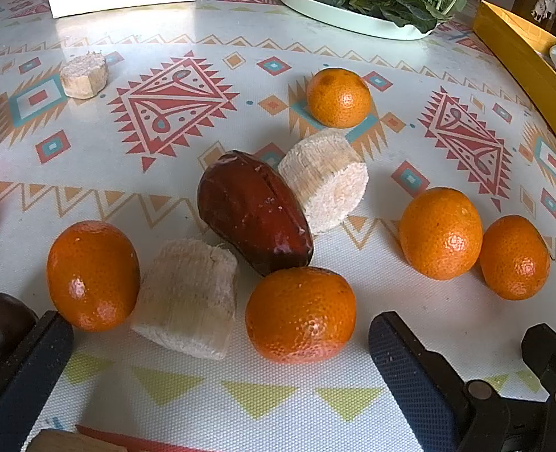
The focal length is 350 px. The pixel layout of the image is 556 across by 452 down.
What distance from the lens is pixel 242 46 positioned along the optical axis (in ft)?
0.707

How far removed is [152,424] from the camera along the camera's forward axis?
3.53 inches

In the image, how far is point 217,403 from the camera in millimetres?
97

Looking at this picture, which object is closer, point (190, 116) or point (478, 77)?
point (190, 116)

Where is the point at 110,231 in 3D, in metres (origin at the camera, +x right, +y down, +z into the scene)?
(-0.047, 0.002, 0.092)

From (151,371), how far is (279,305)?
0.159ft

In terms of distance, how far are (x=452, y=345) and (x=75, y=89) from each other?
22.0 cm

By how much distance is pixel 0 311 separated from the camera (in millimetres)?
76

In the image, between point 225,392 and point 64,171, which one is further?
point 64,171

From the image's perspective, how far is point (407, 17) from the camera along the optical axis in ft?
0.723

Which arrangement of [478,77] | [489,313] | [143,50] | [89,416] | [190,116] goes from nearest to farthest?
[89,416]
[489,313]
[190,116]
[143,50]
[478,77]

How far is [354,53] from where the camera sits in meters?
0.229

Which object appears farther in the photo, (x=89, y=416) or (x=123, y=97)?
(x=123, y=97)

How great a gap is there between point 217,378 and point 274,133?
0.115m

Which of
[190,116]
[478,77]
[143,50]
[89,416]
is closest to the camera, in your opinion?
[89,416]

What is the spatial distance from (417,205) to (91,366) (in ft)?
0.409

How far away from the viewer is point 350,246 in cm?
13.6

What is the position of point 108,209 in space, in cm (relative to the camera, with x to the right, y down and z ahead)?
(-6.8, -0.7, 13.0)

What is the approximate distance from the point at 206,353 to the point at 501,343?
0.118m

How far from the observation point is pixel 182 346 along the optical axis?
0.292 ft

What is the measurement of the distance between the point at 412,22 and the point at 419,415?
26.4 cm

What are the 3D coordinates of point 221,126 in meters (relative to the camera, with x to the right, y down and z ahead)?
(-0.027, -0.049, 0.166)

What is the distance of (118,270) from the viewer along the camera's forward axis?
88 mm
